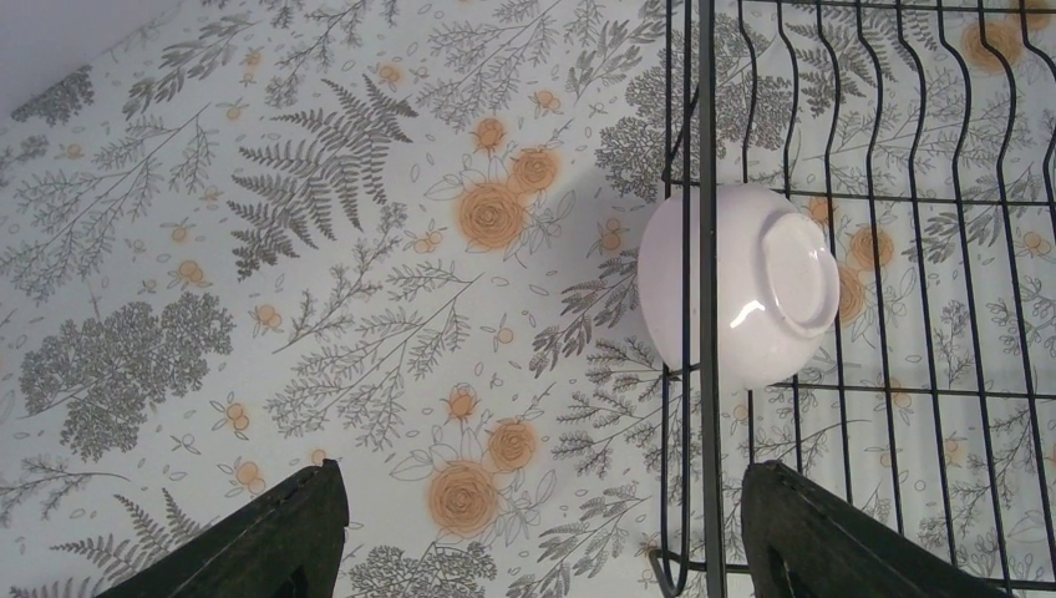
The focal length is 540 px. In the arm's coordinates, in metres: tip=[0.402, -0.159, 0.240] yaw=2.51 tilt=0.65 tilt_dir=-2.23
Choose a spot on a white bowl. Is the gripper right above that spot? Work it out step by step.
White bowl: at (778, 274)
Where the gripper would land: (534, 437)
Gap right in the image ≈ 0.109 m
Gap up in the image ≈ 0.074 m
Image right, in the arm's axes = (cos(yaw), sin(yaw)) = (cos(2.51), sin(2.51)) = (-0.807, 0.590)
Image up, in the arm's axes = (-sin(yaw), cos(yaw)) = (-0.590, -0.807)
Move = gap right · image right + gap up · image up = 0.109 · (-0.807, 0.590) + 0.074 · (-0.590, -0.807) = (-0.132, 0.005) m
New position = tip + move = (0.402, -0.159) + (-0.132, 0.005) = (0.270, -0.154) m
Distance to move = √((-0.132)² + 0.005²) = 0.132 m
Lined up (within 0.02 m)? 0.132 ≥ 0.02, so no
